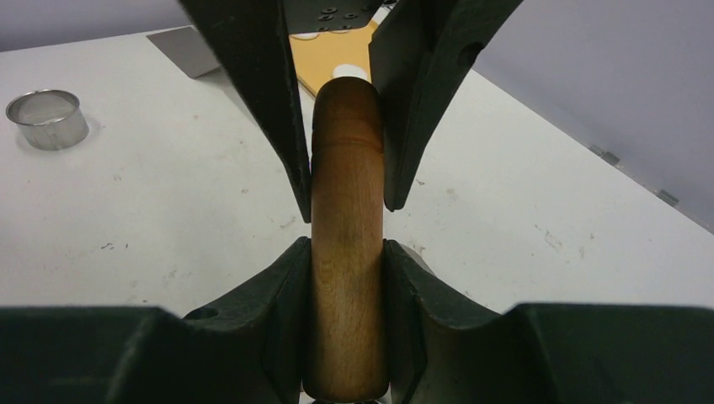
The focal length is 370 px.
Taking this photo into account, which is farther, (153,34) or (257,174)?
(153,34)

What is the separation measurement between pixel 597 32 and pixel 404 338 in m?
0.60

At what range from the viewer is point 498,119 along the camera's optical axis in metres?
0.55

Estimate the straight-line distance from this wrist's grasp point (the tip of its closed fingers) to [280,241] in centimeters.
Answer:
21.1

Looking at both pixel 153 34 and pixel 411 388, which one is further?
pixel 153 34

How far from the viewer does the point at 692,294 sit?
386mm

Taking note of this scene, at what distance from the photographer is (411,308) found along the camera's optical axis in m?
0.09

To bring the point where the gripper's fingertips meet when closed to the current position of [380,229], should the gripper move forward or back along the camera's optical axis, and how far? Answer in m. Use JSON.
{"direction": "back", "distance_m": 0.022}

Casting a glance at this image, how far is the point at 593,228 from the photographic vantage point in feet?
1.41

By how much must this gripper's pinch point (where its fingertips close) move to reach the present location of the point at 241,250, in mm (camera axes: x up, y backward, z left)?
(-27, -186, 101)

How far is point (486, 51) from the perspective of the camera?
66.3 centimetres

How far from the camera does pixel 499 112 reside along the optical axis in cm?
56.1

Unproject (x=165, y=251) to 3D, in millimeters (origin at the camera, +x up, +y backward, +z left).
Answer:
(-44, -323, 168)

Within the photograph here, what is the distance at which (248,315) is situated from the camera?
73 mm

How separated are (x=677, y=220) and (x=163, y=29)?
0.80m

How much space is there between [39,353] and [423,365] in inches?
2.47

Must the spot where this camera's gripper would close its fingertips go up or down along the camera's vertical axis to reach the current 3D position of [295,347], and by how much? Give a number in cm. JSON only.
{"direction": "down", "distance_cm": 2.6}

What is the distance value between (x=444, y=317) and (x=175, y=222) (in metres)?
0.33

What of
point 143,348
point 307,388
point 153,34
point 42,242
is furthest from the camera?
point 153,34

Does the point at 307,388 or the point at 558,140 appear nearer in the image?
the point at 307,388

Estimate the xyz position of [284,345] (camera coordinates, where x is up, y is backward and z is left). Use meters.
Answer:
(-0.035, -0.088, 0.017)

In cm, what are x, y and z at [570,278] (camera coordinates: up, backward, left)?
(-7.9, -37.5, -22.4)

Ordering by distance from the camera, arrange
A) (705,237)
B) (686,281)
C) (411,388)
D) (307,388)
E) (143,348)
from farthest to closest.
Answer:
(705,237)
(686,281)
(307,388)
(411,388)
(143,348)

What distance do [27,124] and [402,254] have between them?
1.392 ft

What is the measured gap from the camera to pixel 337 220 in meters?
0.12

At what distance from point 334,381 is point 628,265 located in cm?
42.6

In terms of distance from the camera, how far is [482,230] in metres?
0.40
